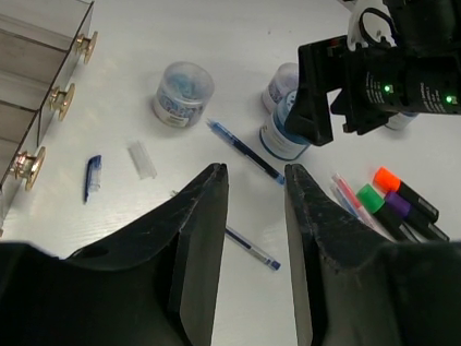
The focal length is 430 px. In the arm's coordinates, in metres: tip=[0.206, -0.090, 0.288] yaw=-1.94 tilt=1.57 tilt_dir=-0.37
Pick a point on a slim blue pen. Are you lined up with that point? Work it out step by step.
Slim blue pen: pixel (240, 242)
Going straight down, the gripper lands at: (119, 342)
Gap right in the image ≈ 0.102 m
Gap up in the image ≈ 0.105 m
Image right, in the arm's axes = (cos(yaw), sin(yaw)) = (cos(-1.94), sin(-1.94)) = (-0.361, -0.933)
Image up, in the arm's axes = (-sin(yaw), cos(yaw)) = (0.933, -0.361)
Move = gap right * image right + gap up * image up = 0.102 * (-0.361, -0.933) + 0.105 * (0.933, -0.361) = (0.061, -0.133) m
New position = tip + move = (0.206, -0.090) + (0.061, -0.133) = (0.267, -0.223) m
Length of the move = sqrt(0.061^2 + (-0.133)^2) = 0.146 m
Lined up (within 0.02 m)? 0.146 >= 0.02, so no
